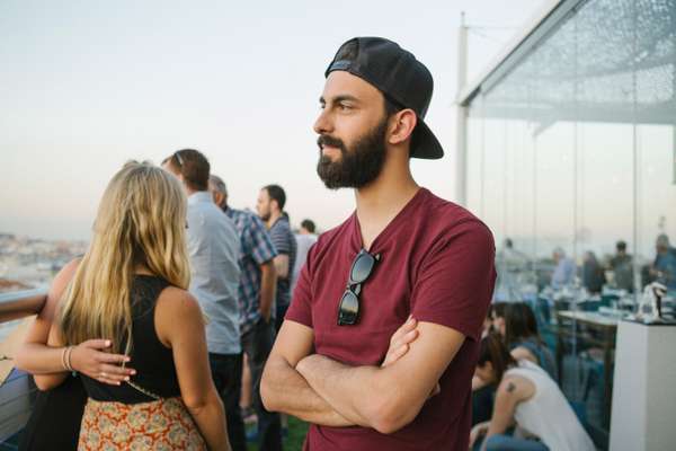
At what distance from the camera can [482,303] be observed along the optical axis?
3.82 feet

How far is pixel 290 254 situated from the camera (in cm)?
479

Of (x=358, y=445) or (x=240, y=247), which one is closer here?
(x=358, y=445)

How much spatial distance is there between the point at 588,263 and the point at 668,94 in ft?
6.28

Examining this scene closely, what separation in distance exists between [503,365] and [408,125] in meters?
2.28

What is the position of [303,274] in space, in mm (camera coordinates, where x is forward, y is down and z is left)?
(1466, 138, 97)

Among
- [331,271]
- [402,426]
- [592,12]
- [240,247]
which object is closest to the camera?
[402,426]

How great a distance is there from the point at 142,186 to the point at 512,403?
2335mm

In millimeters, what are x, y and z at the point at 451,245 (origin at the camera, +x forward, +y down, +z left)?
(1190, 45, -260)

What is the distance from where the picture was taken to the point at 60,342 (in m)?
1.58

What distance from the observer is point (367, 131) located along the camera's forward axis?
135cm

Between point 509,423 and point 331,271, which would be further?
point 509,423

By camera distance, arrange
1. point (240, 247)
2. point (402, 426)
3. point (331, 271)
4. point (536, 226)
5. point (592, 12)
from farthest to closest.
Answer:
point (536, 226)
point (592, 12)
point (240, 247)
point (331, 271)
point (402, 426)

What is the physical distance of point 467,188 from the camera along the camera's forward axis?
29.3ft

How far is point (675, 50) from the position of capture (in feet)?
11.6

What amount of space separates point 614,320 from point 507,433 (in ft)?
5.19

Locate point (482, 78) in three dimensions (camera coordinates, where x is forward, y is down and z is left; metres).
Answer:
(7.01, -1.99, -1.95)

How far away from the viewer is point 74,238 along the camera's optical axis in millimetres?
2721

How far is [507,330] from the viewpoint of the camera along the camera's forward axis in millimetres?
3967

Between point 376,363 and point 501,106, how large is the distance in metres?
6.38

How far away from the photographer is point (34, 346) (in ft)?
5.24

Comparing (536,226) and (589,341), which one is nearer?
(589,341)

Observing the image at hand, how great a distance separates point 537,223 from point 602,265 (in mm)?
1402
